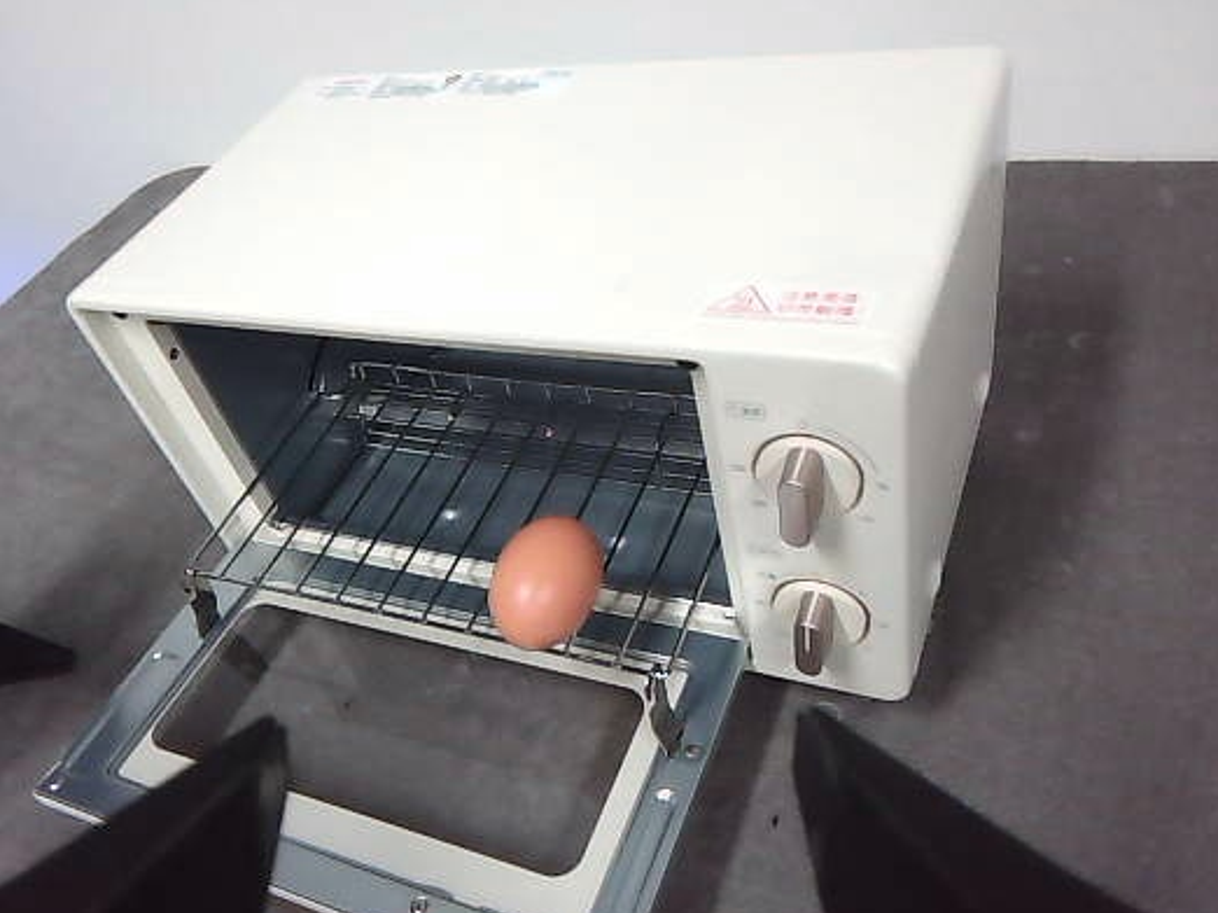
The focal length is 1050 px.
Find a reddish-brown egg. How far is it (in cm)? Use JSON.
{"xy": [549, 580], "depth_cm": 42.2}
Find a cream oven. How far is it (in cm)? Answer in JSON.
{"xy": [659, 192], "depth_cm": 40.5}
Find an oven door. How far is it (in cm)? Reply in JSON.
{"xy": [360, 853], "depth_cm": 45.0}
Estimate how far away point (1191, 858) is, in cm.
38.3
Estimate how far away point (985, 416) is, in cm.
56.3
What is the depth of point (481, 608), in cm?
51.4
